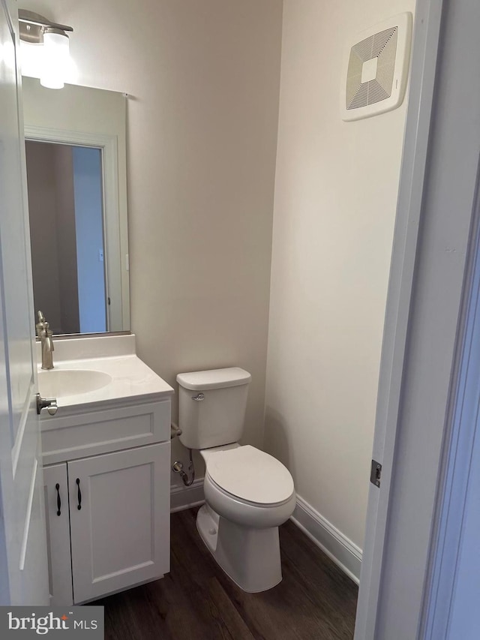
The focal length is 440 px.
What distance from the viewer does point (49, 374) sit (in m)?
1.75

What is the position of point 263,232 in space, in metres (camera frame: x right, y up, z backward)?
(0.12, 0.46, -2.31)

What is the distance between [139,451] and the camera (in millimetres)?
1599

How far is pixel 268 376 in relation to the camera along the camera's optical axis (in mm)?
2457

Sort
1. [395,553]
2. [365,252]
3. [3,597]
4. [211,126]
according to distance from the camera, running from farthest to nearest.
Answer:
[211,126]
[365,252]
[395,553]
[3,597]

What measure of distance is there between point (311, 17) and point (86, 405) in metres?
1.88

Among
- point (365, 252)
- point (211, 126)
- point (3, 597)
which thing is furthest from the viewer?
point (211, 126)

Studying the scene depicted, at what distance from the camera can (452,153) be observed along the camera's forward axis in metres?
0.64

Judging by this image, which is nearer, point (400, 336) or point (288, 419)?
point (400, 336)

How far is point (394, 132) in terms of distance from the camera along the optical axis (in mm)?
1572

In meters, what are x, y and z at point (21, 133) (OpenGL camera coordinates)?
(-0.52, 0.44, -1.05)

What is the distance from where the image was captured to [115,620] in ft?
5.34

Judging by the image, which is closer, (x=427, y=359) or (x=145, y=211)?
(x=427, y=359)

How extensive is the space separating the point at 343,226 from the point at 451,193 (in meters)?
1.22

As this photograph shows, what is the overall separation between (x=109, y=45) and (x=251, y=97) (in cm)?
68

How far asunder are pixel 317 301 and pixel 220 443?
0.84m

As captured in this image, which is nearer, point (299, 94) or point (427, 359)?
point (427, 359)

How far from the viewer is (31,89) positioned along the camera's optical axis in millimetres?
1664

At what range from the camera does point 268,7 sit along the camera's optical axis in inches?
82.0

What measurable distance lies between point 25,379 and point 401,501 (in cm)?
76

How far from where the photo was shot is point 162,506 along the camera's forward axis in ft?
5.52

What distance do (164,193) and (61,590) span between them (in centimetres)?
161

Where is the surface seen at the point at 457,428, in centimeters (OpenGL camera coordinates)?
(33, -16, -67)
